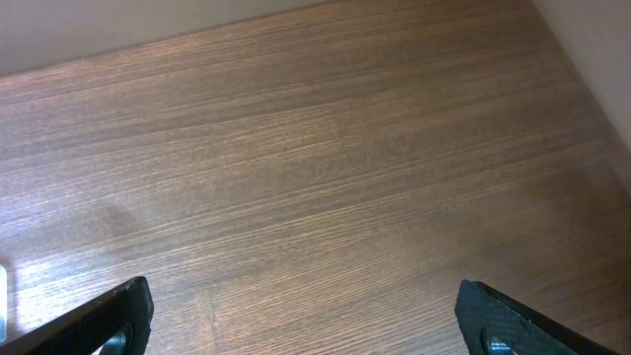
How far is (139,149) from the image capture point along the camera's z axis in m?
0.332

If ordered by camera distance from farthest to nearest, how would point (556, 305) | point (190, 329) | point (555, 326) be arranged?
point (556, 305) → point (190, 329) → point (555, 326)

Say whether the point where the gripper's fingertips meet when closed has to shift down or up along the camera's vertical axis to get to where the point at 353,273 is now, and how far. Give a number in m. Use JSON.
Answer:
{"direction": "down", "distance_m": 0.059}

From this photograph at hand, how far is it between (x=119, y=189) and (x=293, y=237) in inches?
7.10

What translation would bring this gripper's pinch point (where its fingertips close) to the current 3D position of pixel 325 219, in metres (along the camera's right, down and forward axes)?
(0.013, 0.008, 0.227)

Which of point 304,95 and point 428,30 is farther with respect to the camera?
point 428,30

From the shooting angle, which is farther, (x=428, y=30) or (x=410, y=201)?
(x=428, y=30)

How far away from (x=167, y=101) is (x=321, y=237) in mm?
224

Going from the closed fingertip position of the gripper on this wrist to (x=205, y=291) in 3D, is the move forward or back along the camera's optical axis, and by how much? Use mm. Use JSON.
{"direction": "forward", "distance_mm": 200}

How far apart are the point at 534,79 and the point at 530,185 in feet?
0.466

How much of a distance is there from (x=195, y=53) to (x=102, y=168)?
0.163 meters

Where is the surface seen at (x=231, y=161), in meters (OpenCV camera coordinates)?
(-0.085, -0.016, 0.335)

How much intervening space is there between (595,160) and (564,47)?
0.155 metres

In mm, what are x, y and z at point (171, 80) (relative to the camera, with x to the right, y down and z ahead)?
(-160, -108, 359)

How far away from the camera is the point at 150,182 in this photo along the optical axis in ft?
1.057

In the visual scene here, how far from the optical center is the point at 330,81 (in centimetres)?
37.1

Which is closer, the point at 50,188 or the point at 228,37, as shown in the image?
the point at 50,188

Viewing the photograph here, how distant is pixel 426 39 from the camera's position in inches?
15.71

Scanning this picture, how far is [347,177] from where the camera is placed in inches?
13.26

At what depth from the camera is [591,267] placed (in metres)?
0.323

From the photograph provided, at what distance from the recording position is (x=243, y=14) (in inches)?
15.12

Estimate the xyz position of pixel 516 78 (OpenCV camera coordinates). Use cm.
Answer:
(25.0, -12.0, 39.0)

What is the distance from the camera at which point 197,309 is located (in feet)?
0.950

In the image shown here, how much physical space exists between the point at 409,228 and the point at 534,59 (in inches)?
11.08

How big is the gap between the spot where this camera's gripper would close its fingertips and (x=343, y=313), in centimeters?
22.3

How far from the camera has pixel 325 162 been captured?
0.341 meters

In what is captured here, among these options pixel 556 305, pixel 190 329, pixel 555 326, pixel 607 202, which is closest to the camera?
pixel 555 326
